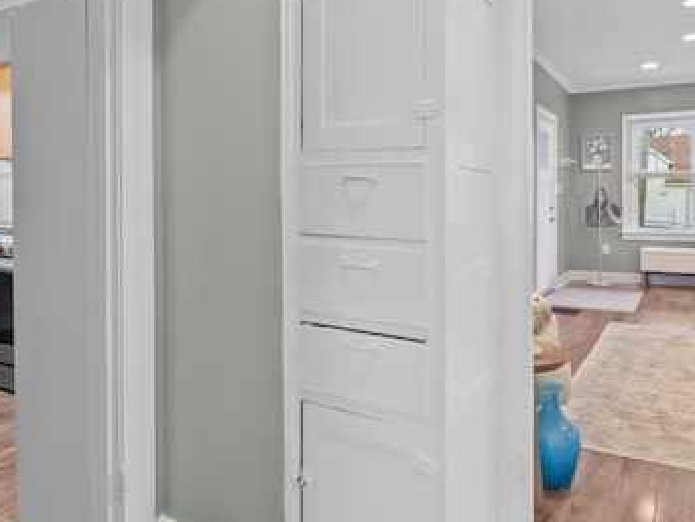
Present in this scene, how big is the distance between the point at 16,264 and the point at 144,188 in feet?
1.98

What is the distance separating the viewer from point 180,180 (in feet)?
6.01

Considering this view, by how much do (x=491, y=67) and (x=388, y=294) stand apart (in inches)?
30.1

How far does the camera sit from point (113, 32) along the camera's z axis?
1.70 metres

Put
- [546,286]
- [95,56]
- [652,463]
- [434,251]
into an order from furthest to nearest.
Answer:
[546,286] > [652,463] > [95,56] > [434,251]

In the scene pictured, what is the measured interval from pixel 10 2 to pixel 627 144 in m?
7.47

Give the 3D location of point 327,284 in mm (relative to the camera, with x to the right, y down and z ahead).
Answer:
(-55, 60, 1592)

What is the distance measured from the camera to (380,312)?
151 cm

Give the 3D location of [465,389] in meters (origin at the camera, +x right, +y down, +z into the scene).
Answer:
(0.30, 0.32, 1.58)

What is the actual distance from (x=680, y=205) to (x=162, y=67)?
819 cm

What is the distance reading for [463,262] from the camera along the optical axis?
1552 mm

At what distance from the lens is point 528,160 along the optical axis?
184 centimetres

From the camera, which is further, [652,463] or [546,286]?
[546,286]

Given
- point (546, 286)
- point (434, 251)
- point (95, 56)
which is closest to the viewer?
point (434, 251)

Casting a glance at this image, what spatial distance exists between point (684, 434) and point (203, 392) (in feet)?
7.89

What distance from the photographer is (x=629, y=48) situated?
6457 millimetres

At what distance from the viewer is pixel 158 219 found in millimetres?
1863

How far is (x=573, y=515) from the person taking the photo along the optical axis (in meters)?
2.28

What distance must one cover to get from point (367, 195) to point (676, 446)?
2.23 m

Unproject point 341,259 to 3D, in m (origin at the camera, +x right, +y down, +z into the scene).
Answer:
(-0.02, -0.01, 1.56)

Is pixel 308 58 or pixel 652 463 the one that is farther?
pixel 652 463

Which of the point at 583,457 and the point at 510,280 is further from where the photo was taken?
the point at 583,457

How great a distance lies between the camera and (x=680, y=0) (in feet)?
16.2
